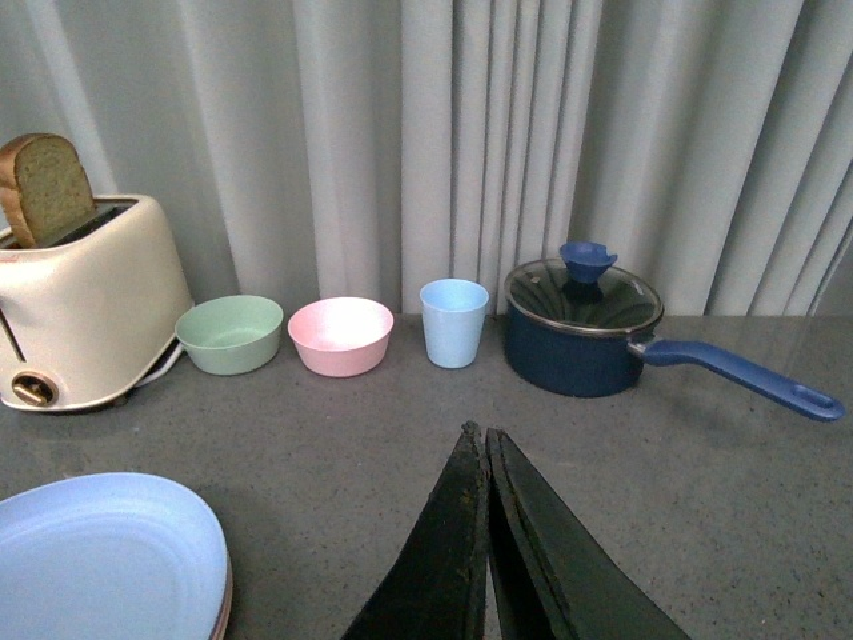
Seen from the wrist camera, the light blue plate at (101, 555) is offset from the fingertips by 23.6 centimeters left.
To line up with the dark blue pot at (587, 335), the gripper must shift right.
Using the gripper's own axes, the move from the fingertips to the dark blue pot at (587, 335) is 14.5 centimeters right, 19.4 centimeters down and 36.4 centimeters forward.
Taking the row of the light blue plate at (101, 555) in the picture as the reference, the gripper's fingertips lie above it.
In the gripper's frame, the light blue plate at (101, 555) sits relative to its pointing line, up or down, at 25.3 centimeters down.
